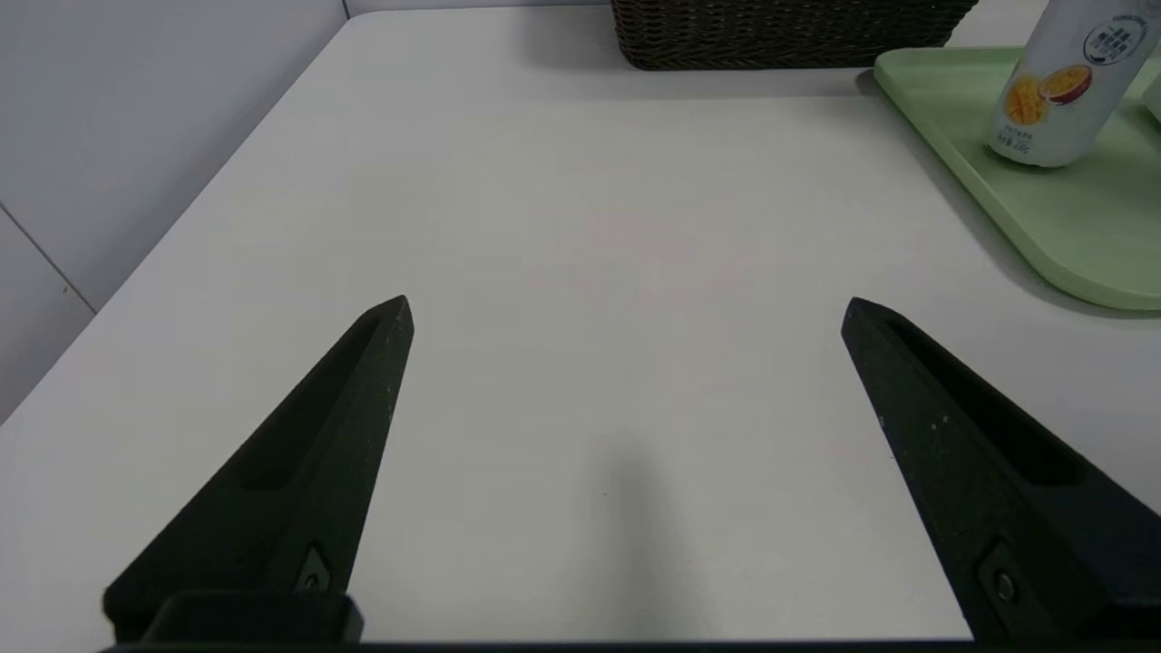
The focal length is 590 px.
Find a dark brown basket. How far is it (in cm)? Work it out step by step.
Pixel: (678, 34)
Opposite edges: (618, 34), (950, 34)
Span in the image = 950 - 618 = 332 px
Real span: about 23.7 cm
Distance = focal length * real span / span in the image = 590 * 23.7 / 332 = 42.1 cm
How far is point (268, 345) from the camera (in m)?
0.243
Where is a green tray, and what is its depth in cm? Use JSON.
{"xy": [1078, 211], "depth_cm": 29.2}
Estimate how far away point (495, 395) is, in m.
0.221
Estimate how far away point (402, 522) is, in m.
0.185
